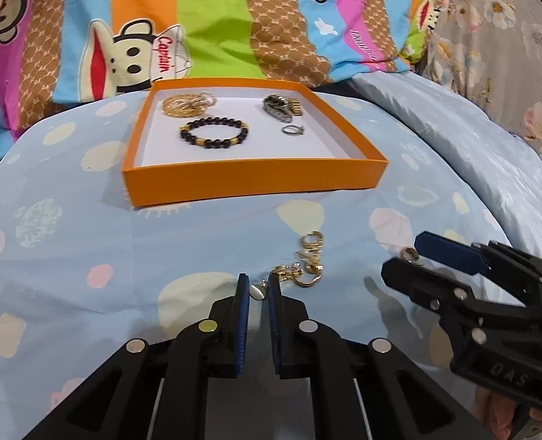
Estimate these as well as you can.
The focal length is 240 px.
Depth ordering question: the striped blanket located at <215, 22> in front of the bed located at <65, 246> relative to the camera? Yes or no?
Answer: No.
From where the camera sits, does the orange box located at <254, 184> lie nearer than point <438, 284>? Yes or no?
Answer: No.
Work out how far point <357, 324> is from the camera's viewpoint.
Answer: Roughly 12.4 centimetres.
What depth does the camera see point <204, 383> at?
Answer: Roughly 5.8 centimetres.
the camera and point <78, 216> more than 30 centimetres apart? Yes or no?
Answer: No.
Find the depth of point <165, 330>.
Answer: Roughly 10.4 centimetres.
